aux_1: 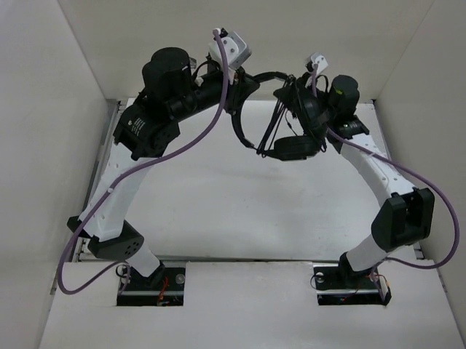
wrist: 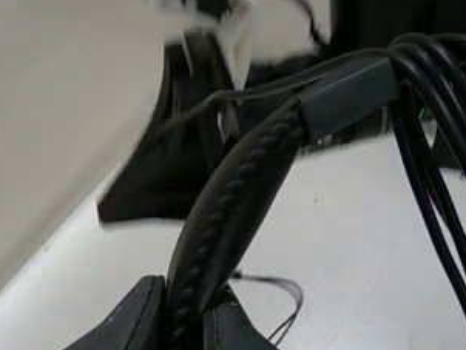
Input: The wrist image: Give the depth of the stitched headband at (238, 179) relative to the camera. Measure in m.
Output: ~0.12 m
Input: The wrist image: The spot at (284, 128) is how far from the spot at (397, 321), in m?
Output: ~0.62 m
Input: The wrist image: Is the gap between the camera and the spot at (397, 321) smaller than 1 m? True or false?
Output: true
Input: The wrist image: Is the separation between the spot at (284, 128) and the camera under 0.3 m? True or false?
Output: true
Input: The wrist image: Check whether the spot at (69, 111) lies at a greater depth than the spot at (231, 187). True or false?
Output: true
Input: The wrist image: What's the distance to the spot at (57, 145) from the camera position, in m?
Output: ~0.80 m
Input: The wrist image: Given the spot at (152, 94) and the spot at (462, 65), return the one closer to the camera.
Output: the spot at (462, 65)
